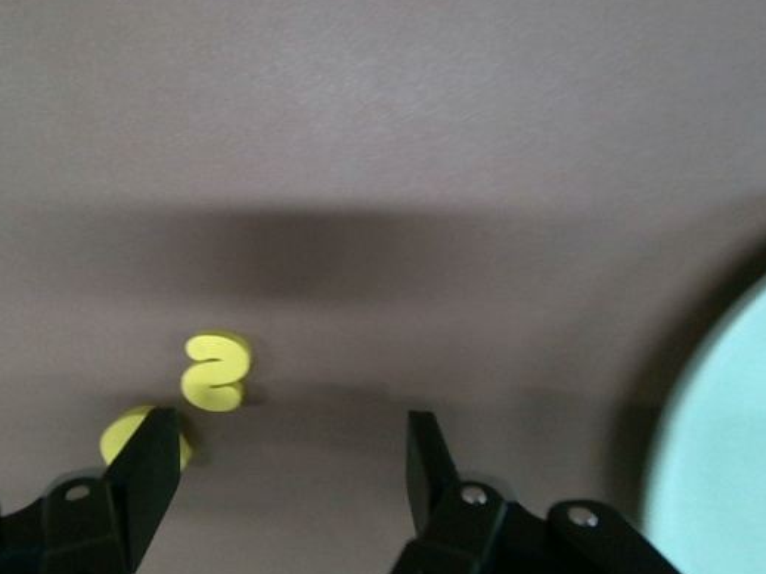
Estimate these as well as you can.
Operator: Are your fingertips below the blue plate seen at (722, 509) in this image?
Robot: No.
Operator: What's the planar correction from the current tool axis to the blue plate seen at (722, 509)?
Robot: About 5 inches to the right and 1 inch down.
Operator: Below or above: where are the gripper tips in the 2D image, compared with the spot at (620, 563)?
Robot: The gripper tips appear above the spot at (620, 563) in the 2D image.
